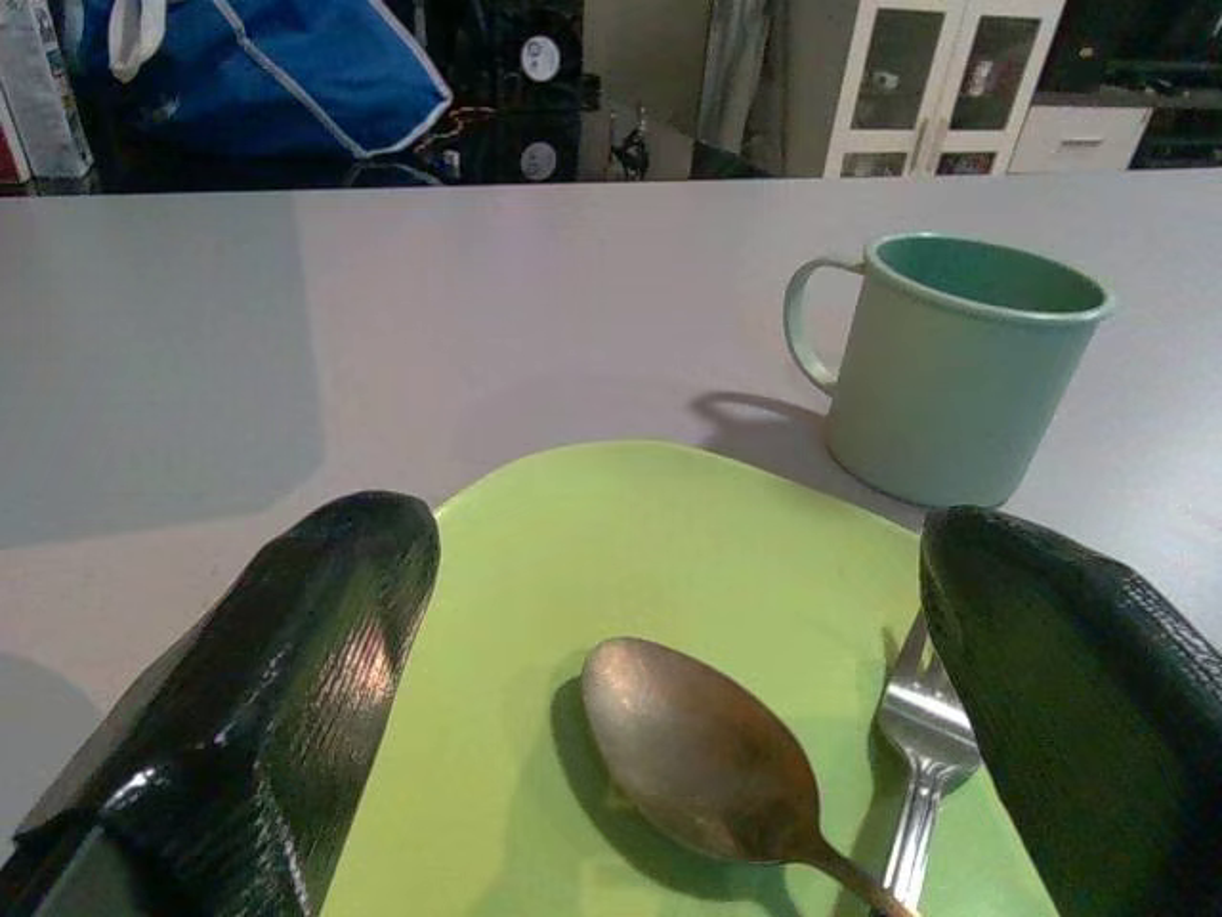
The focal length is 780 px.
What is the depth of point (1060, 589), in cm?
7.5
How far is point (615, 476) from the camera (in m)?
0.265
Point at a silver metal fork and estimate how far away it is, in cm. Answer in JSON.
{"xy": [923, 721], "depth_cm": 19.2}
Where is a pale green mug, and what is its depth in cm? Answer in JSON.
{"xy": [969, 333], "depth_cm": 25.2}
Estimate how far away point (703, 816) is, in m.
0.164
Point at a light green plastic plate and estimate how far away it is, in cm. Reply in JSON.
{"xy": [676, 545], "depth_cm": 24.3}
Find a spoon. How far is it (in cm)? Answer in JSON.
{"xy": [715, 772], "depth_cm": 17.2}
